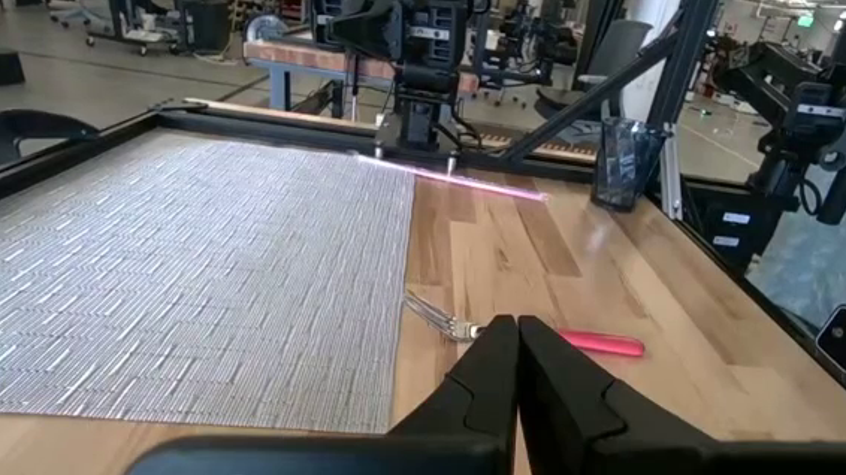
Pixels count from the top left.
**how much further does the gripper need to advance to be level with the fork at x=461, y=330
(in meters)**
0.235 meters.

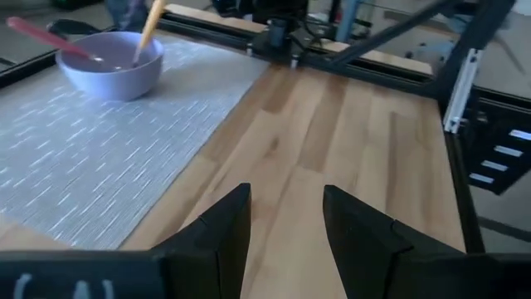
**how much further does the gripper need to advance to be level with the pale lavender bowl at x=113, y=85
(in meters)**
0.309 meters.

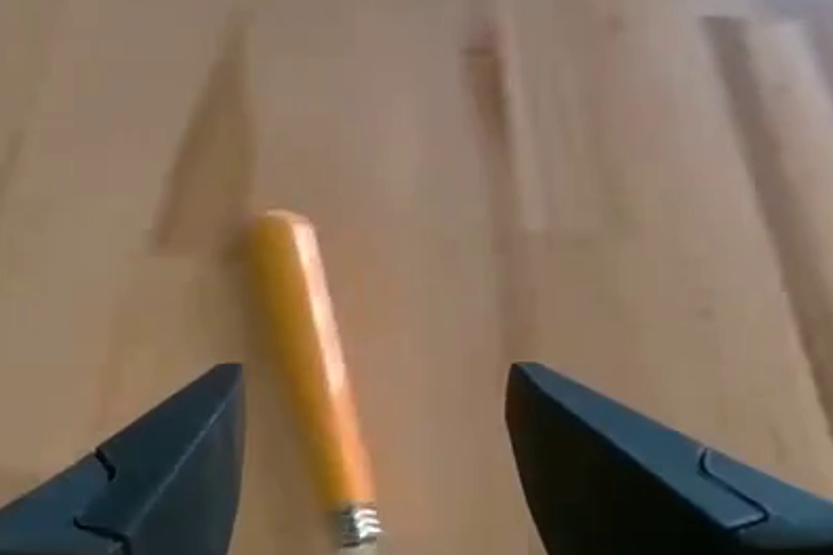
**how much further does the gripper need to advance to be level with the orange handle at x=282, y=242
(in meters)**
0.117 meters.

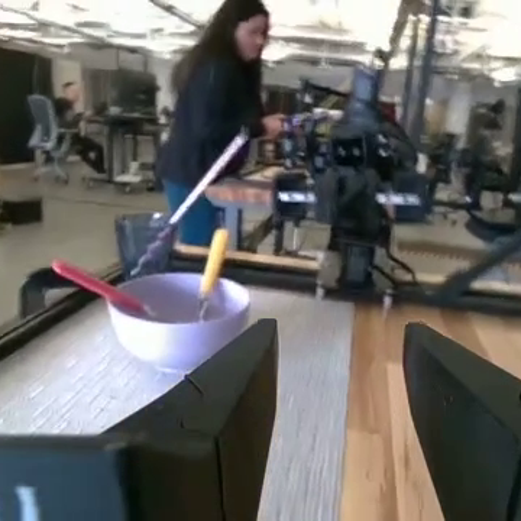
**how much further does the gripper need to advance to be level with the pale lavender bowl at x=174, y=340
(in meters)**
0.306 meters.

